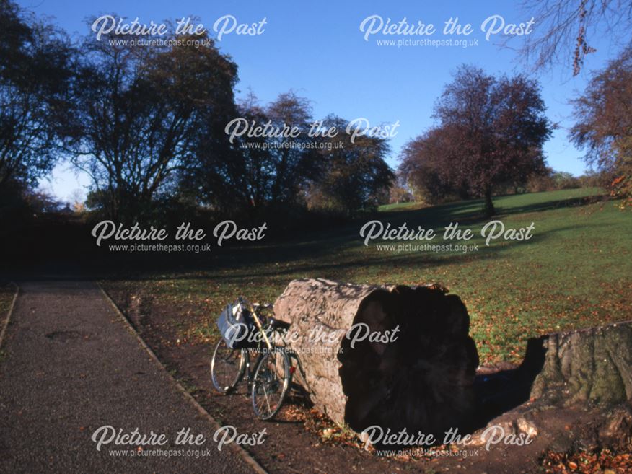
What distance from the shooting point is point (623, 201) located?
11.8 metres

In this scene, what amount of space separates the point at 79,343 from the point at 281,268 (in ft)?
40.9

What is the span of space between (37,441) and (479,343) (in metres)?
6.64

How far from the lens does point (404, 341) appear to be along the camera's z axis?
5.88m

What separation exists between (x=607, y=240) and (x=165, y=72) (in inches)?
909

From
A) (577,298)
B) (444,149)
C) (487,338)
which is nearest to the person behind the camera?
(487,338)

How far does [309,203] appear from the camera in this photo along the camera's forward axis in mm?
50748

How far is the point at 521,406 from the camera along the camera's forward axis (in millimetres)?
5446

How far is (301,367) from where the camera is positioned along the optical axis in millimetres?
6078

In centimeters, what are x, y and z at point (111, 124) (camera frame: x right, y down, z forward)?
(-1081, -595, 2828)

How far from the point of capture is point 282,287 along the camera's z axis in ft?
53.5

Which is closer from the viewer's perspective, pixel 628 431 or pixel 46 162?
pixel 628 431

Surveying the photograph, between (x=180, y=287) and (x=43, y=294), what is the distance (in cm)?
382

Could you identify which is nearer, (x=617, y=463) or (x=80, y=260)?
(x=617, y=463)

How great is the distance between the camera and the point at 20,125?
967 inches

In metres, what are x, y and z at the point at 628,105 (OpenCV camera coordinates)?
(12.65, -5.31, 21.72)

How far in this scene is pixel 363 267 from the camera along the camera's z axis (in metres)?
20.2

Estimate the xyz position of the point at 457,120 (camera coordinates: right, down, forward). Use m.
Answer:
(9.12, -7.47, 34.51)

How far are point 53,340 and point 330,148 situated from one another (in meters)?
41.0

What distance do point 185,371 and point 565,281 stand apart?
10.4 metres

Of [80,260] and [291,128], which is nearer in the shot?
[80,260]

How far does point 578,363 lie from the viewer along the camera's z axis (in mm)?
5425

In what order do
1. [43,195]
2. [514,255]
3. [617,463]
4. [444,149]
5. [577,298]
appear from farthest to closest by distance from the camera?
[43,195] → [444,149] → [514,255] → [577,298] → [617,463]
